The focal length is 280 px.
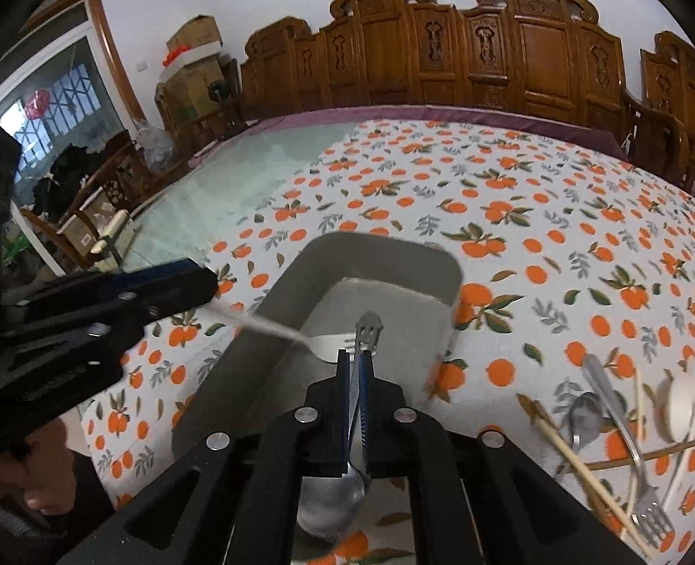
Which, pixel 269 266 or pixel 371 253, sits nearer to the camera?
pixel 371 253

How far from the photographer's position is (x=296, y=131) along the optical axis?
0.671 meters

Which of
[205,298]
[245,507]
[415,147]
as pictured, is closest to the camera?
[245,507]

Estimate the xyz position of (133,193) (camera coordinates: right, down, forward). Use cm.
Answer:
(-105.1, -44.3, 103.7)

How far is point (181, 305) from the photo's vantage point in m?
0.110

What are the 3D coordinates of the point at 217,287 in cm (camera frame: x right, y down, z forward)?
(-6.5, 0.2, 13.0)

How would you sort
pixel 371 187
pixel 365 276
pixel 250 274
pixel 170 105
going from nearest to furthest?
pixel 365 276
pixel 250 274
pixel 371 187
pixel 170 105

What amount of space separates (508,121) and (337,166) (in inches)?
29.15

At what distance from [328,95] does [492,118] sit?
86.4 centimetres

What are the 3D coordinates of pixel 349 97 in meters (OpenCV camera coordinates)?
(0.007, -0.919, 1.184)

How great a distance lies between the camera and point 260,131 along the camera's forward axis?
1.301m

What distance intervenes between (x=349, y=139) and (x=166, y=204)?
485 millimetres

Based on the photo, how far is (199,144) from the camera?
1.451 meters

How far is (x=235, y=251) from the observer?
1.122ft

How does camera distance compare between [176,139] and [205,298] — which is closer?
[205,298]

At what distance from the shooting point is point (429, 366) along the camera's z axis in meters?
0.184

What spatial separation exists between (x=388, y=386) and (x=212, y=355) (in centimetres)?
20.3

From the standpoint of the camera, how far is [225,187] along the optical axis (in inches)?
21.00

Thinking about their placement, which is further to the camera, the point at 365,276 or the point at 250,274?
the point at 250,274

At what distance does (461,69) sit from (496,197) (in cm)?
97.6

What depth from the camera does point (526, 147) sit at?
371mm

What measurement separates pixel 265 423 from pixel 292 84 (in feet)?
5.540

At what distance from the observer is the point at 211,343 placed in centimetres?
24.9
